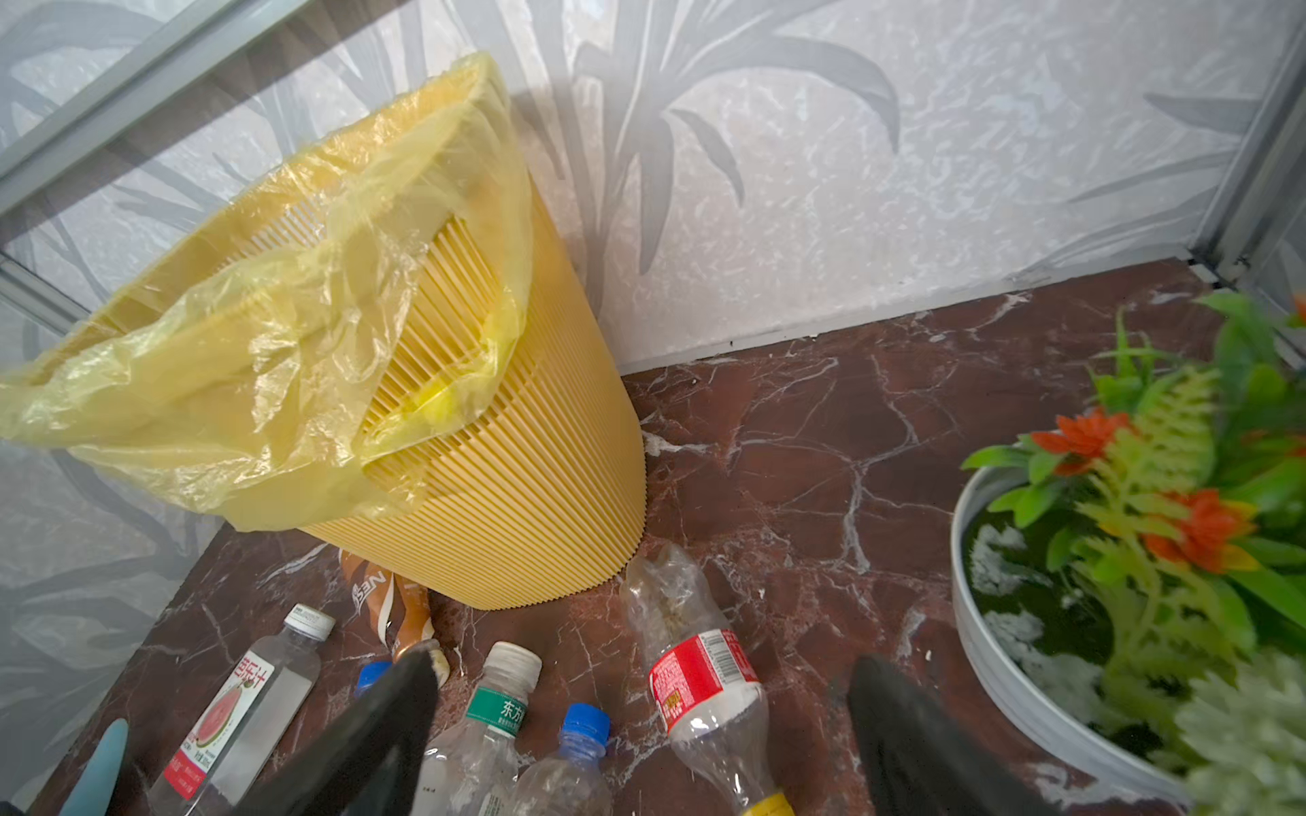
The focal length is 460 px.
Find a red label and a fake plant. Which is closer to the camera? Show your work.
Red label: at (705, 664), depth: about 26.1 cm
Fake plant: at (1177, 468), depth: about 11.5 cm
Depths: 11.5 < 26.1
Answer: fake plant
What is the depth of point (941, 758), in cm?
6.6
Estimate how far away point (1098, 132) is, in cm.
34.6
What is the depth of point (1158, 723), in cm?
14.9
